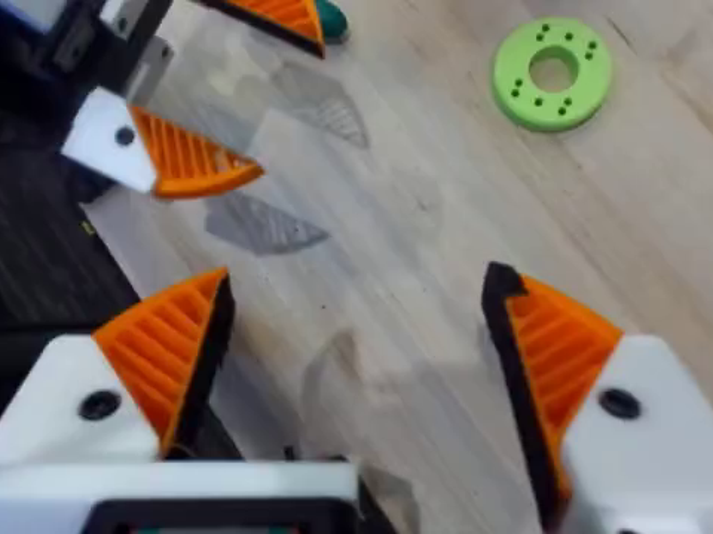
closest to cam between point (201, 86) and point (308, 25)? Point (308, 25), by the look of it.
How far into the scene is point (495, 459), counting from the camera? Close to 41.9 cm.
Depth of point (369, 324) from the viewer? About 43.8 cm.
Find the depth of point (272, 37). Looks like 46.6 cm.
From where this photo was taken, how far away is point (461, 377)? About 42.7 cm.
